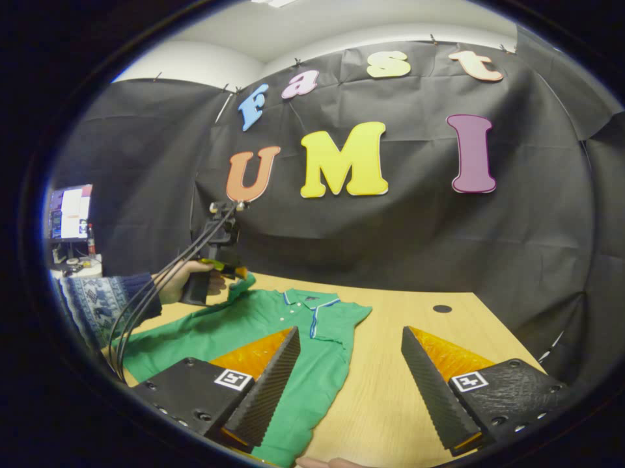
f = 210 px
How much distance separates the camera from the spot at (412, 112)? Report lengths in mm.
Looks like 547 mm.
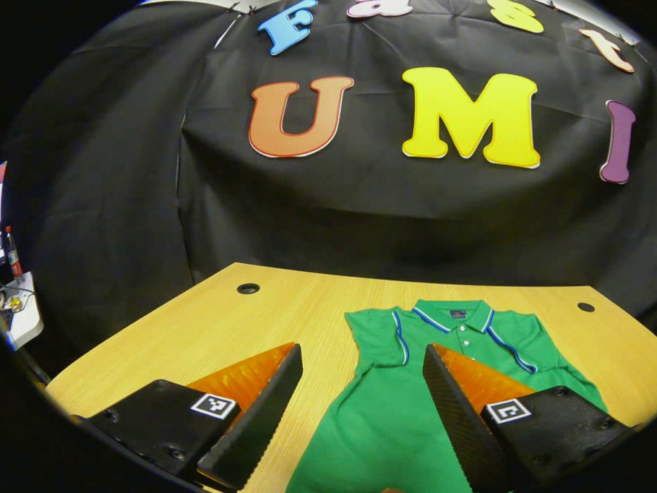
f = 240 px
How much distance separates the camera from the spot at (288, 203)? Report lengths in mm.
Looks like 548 mm.
